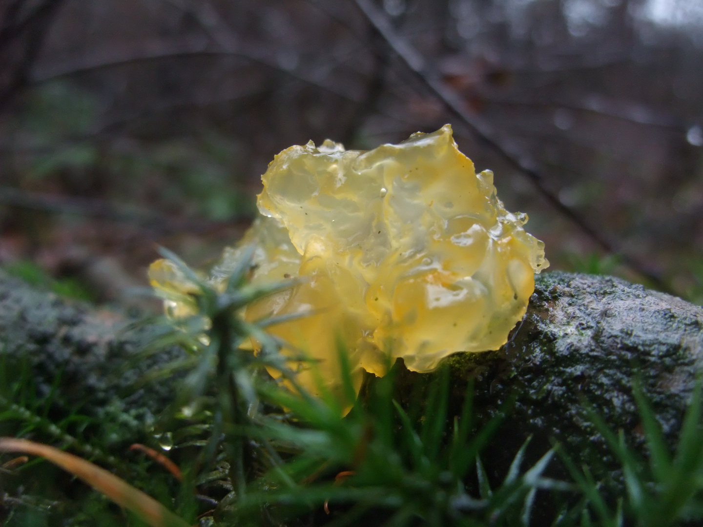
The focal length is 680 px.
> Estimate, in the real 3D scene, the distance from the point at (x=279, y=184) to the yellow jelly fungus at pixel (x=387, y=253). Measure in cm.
1.4 cm.
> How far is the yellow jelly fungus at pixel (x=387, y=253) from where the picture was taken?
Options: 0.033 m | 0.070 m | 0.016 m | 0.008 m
0.070 m
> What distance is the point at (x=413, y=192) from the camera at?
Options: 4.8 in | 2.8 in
2.8 in
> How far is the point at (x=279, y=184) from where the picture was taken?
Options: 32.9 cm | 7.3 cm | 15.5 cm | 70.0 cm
7.3 cm
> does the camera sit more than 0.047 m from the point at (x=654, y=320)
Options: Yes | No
Yes
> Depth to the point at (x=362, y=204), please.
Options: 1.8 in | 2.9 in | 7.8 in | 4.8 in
2.9 in
